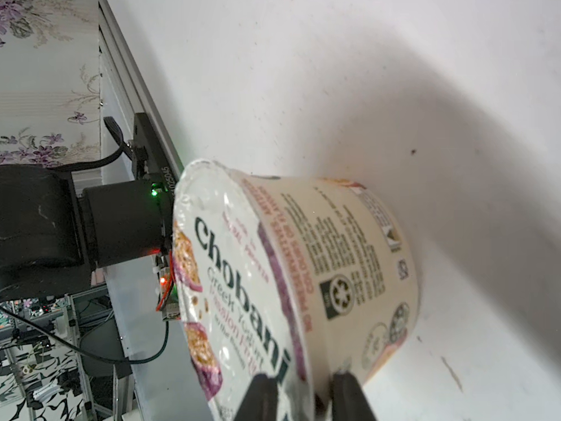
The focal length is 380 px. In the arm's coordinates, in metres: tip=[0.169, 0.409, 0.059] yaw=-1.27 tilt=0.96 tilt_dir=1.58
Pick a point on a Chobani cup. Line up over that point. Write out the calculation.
Chobani cup: pixel (289, 254)
Going straight down, the gripper lands at: (381, 344)
Gap right in the image ≈ -0.001 m
Gap up in the image ≈ 0.035 m
Image right, in the arm's axes = (cos(yaw), sin(yaw)) = (cos(-1.27), sin(-1.27)) = (0.296, -0.955)
Image up, in the arm's axes = (-sin(yaw), cos(yaw)) = (0.955, 0.296)
Move = gap right · image right + gap up · image up = -0.001 · (0.296, -0.955) + 0.035 · (0.955, 0.296) = (0.033, 0.011) m
Goal = tip + move = (0.169, 0.409) + (0.033, 0.011) = (0.202, 0.420) m
Distance to move = √(0.033² + 0.011²) = 0.035 m
Already lined up (within 0.02 m)? 0.035 ≥ 0.02, so no
